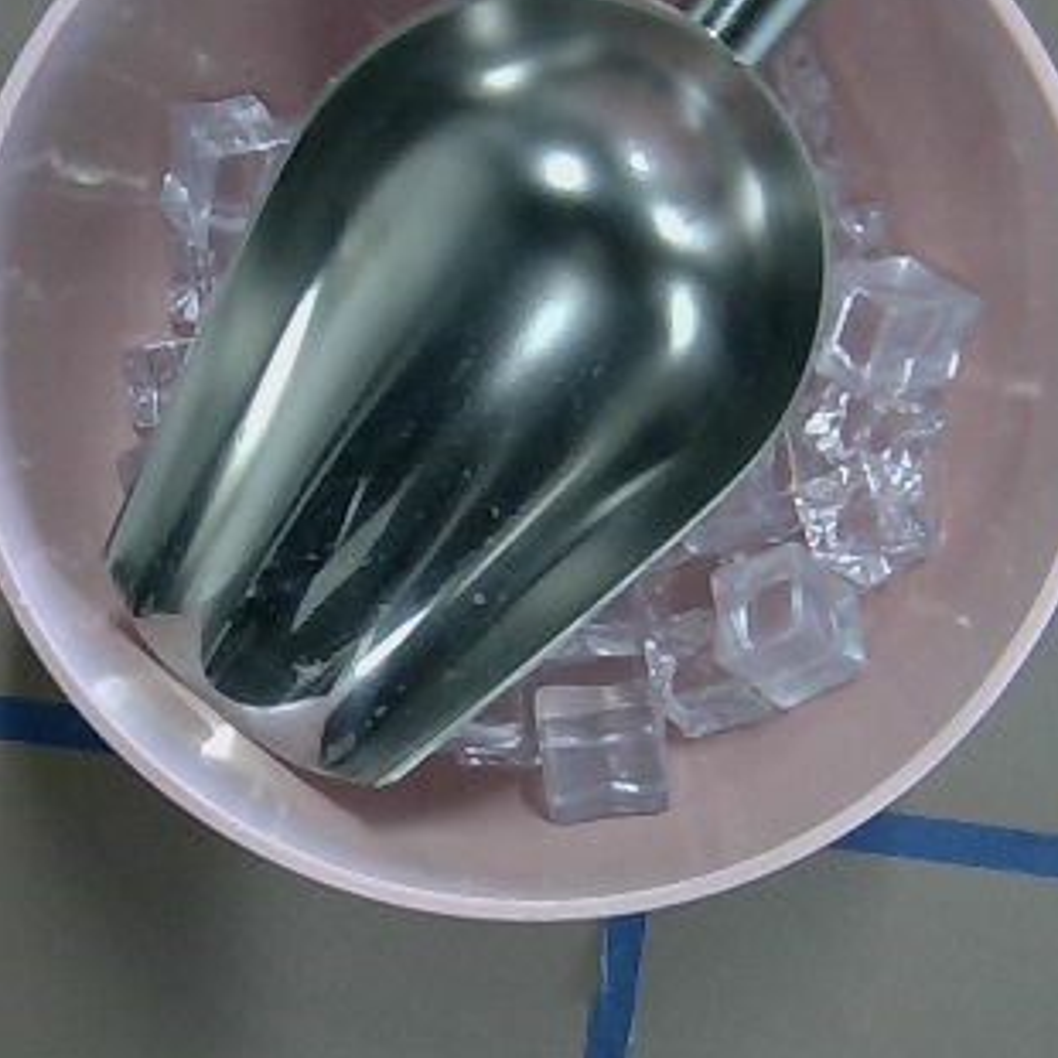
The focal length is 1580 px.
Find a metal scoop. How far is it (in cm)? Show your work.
Pixel: (517, 305)
Edges: (292, 155), (783, 409)
Size in the image = √((783 - 292)² + (409 - 155)²) = 553 px
Physical size ≈ 9.7 cm
Depth = focal length × physical size / size in the image = 1580 × 9.7 / 553 = 27.7 cm
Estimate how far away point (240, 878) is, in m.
0.368
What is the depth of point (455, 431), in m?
0.287
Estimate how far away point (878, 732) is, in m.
0.287
